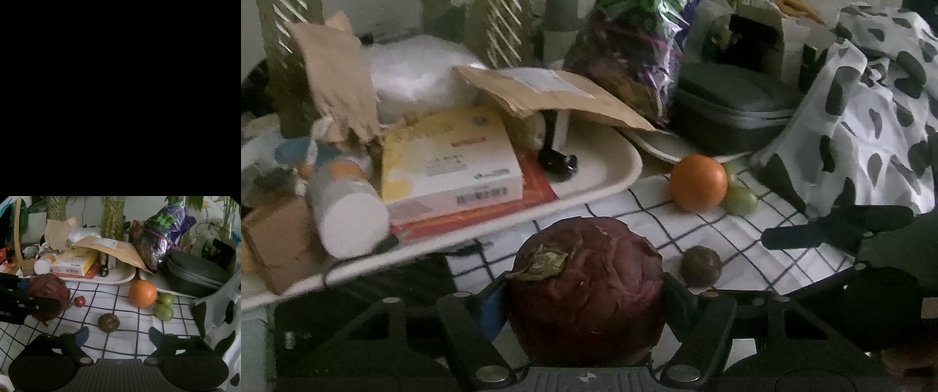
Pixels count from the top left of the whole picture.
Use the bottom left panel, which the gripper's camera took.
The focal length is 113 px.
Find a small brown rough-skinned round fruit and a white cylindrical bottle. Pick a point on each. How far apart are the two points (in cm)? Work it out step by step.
Small brown rough-skinned round fruit: pixel (108, 323), depth ≈ 17.0 cm
White cylindrical bottle: pixel (43, 266), depth ≈ 25.0 cm
Difference in the image plane ≈ 23.3 cm
Depth difference = 25.0 − 17.0 = 8.0 cm
Distance = √(difference in the image plane² + depth difference²) = √(23.3² + 8.0²) = 24.6 cm
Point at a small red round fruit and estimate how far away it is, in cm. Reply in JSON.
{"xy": [80, 301], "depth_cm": 20.5}
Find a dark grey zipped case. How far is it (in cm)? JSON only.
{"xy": [194, 272], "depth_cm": 18.1}
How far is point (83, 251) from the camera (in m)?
0.30
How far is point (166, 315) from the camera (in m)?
0.19
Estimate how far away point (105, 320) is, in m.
0.17
